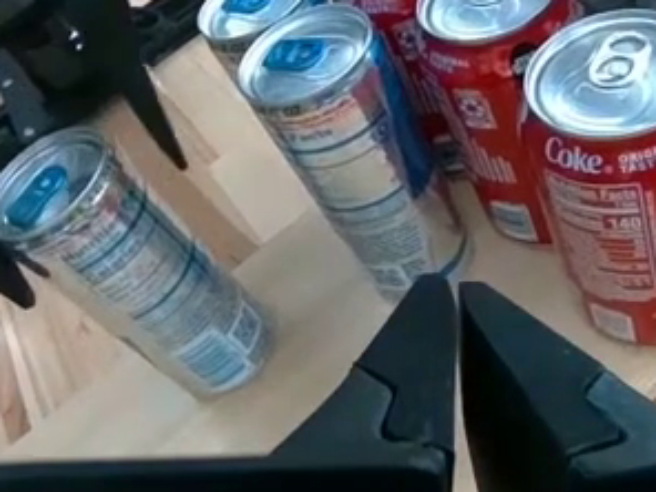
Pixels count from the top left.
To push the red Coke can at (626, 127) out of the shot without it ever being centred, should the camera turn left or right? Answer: Left
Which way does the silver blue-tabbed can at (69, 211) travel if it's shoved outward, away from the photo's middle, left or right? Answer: Left
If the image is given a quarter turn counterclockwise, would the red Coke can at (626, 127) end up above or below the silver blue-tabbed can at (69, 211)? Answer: Above
